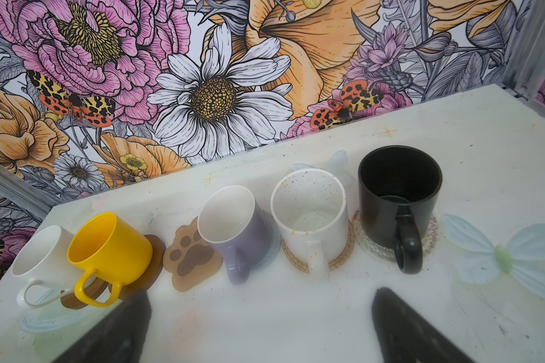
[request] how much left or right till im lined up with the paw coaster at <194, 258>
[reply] Left by 111 millimetres.
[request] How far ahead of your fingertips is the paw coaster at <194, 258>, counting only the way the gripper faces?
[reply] 227 millimetres.
